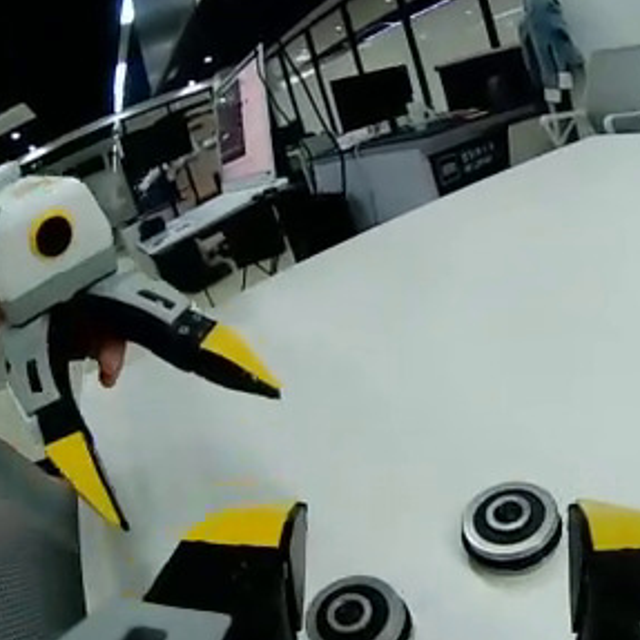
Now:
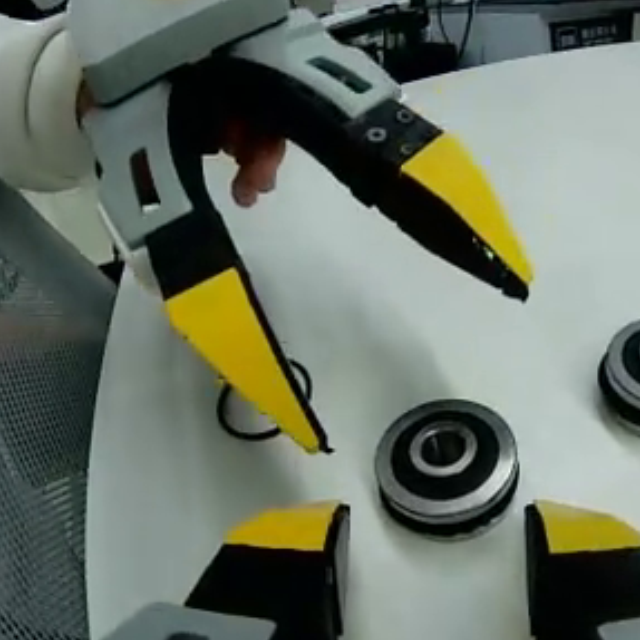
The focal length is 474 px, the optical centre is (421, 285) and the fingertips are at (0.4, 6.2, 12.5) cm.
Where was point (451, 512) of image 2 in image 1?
out of view
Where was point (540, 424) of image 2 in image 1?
[423, 578]
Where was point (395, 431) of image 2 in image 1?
[316, 604]
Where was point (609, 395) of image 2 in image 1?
[469, 550]
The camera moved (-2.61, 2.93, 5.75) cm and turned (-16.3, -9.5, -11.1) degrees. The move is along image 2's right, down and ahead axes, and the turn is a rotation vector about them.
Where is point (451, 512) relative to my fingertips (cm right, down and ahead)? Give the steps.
Same point in image 1: out of view, so can't triangulate
Estimated depth ≈ 11.4 cm
Right of the camera ≈ 0.8 cm
Down from the camera ≈ 6.0 cm
From the fingertips = (right, down, depth) - fingertips = (0.8, 6.0, 11.4) - (0.4, 6.2, 12.5) = (0.4, -0.2, -1.1) cm
If I closed now, would that point be between the fingertips? yes
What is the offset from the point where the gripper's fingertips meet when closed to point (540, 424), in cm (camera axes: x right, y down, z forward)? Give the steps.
Same point in image 1: (423, 578)
Lens distortion: too large to triangulate
Estimated depth ≈ 15.3 cm
Right of the camera ≈ 4.0 cm
Down from the camera ≈ 4.8 cm
From the fingertips = (right, down, depth) - fingertips = (4.0, 4.8, 15.3) - (0.4, 6.2, 12.5) = (3.6, -1.4, 2.8) cm
If I closed now, would that point be between the fingertips? no
